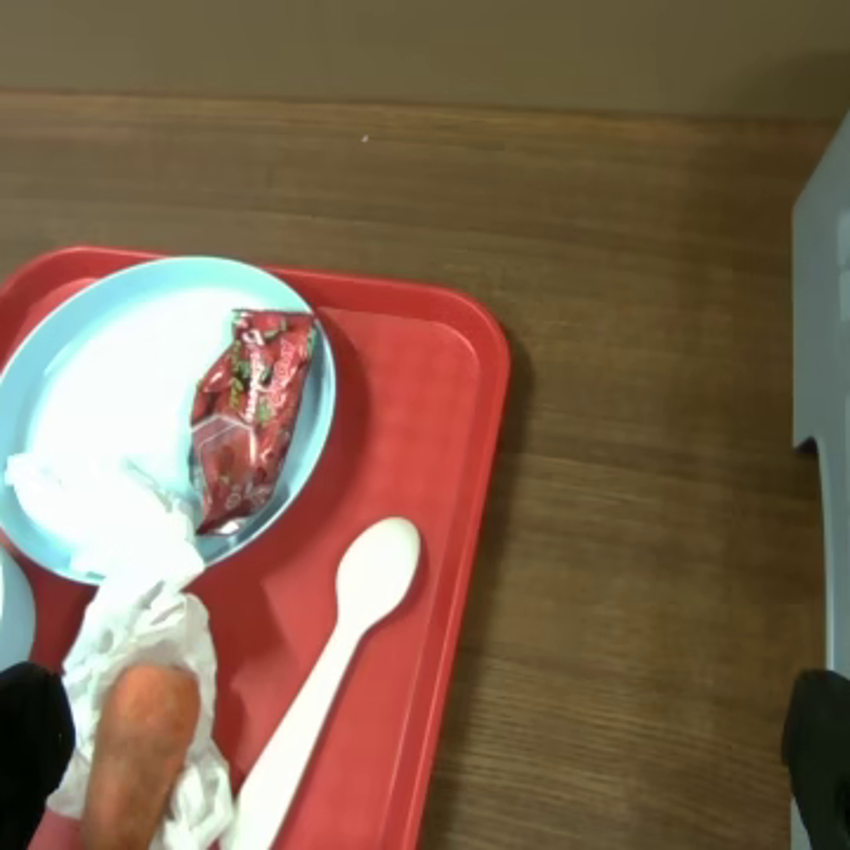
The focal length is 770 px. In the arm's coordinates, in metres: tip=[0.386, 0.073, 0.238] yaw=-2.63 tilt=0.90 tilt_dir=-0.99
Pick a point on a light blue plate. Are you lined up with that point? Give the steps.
Light blue plate: pixel (90, 400)
Spot straight below the gripper: (471, 777)
Gap right in the image ≈ -0.200 m
Gap up in the image ≈ 0.182 m
Image right, in the arm's axes = (cos(yaw), sin(yaw)) = (cos(-2.63), sin(-2.63)) = (-0.872, -0.490)
Image up, in the arm's axes = (-sin(yaw), cos(yaw)) = (0.490, -0.872)
Move = gap right × image right + gap up × image up = -0.200 × (-0.872, -0.490) + 0.182 × (0.490, -0.872) = (0.264, -0.061) m
Target = tip + move = (0.386, 0.073) + (0.264, -0.061) = (0.650, 0.012) m
Length of the move = √(0.264² + (-0.061)²) = 0.271 m
Lined up (within 0.02 m)? 0.271 ≥ 0.02, so no
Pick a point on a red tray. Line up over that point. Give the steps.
Red tray: pixel (416, 338)
Spot straight below the gripper: (471, 777)
Gap right in the image ≈ -0.025 m
Gap up in the image ≈ 0.211 m
Image right, in the arm's axes = (cos(yaw), sin(yaw)) = (cos(-2.63), sin(-2.63)) = (-0.872, -0.490)
Image up, in the arm's axes = (-sin(yaw), cos(yaw)) = (0.490, -0.872)
Move = gap right × image right + gap up × image up = -0.025 × (-0.872, -0.490) + 0.211 × (0.490, -0.872) = (0.125, -0.172) m
Target = tip + move = (0.386, 0.073) + (0.125, -0.172) = (0.511, -0.099) m
Length of the move = √(0.125² + (-0.172)²) = 0.213 m
Lined up before moving (within 0.02 m)? 0.213 ≥ 0.02, so no
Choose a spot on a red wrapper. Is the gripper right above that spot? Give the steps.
Red wrapper: pixel (249, 397)
Spot straight below the gripper: (471, 777)
Gap right in the image ≈ -0.106 m
Gap up in the image ≈ 0.170 m
Image right, in the arm's axes = (cos(yaw), sin(yaw)) = (cos(-2.63), sin(-2.63)) = (-0.872, -0.490)
Image up, in the arm's axes = (-sin(yaw), cos(yaw)) = (0.490, -0.872)
Move = gap right × image right + gap up × image up = -0.106 × (-0.872, -0.490) + 0.170 × (0.490, -0.872) = (0.176, -0.096) m
Target = tip + move = (0.386, 0.073) + (0.176, -0.096) = (0.562, -0.023) m
Length of the move = √(0.176² + (-0.096)²) = 0.200 m
Lined up (within 0.02 m)? 0.200 ≥ 0.02, so no
